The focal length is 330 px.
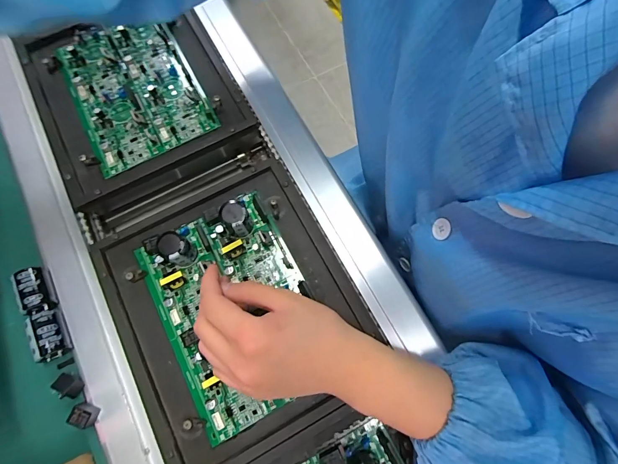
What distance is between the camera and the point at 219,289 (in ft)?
0.827

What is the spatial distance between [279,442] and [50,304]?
26.7 cm

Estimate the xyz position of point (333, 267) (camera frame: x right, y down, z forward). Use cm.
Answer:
(2.8, 3.9, 37.1)

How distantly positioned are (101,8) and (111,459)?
409 mm

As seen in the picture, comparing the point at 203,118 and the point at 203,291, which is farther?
the point at 203,118

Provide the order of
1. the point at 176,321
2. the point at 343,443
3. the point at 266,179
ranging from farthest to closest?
the point at 266,179, the point at 176,321, the point at 343,443

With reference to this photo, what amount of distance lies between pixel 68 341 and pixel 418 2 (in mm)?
419

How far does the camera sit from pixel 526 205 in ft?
0.568

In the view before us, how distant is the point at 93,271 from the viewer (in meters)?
0.365

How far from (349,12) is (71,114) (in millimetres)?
405

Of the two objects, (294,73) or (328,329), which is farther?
(294,73)

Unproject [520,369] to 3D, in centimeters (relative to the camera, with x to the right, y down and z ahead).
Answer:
(17.8, 11.6, 28.2)

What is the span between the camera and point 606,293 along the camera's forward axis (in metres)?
0.173

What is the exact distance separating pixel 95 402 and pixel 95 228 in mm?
203

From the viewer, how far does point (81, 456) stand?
1.011 ft

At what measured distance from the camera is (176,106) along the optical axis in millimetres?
426

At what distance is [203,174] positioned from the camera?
1.585 feet

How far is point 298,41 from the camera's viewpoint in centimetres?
136.7

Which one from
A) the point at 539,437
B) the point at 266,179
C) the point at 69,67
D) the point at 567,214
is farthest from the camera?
the point at 69,67

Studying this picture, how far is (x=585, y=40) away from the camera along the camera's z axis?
0.129 metres

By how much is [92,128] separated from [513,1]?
0.450 metres

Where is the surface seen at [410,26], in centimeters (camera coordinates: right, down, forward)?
(7.0, -14.1, 23.0)
